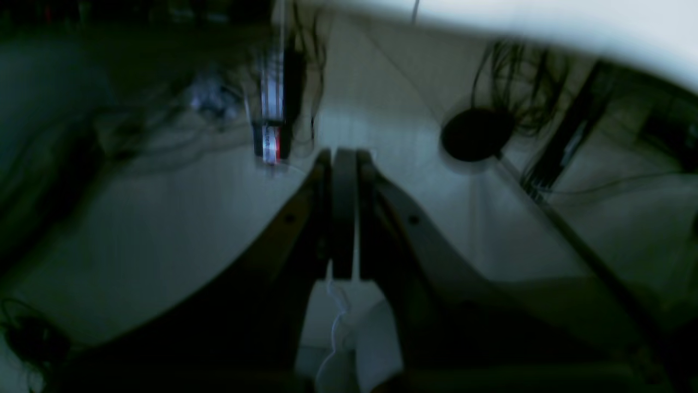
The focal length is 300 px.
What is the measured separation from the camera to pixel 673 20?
146 mm

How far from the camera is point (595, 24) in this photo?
0.479 ft

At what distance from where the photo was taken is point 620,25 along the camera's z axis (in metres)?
0.147

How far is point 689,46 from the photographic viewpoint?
15.4 cm

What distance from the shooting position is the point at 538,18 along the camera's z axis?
14.4 centimetres

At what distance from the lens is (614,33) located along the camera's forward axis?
149 mm

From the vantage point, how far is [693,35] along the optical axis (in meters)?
0.152

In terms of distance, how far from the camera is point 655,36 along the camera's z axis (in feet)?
0.492

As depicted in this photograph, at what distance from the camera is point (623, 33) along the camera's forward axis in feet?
0.487
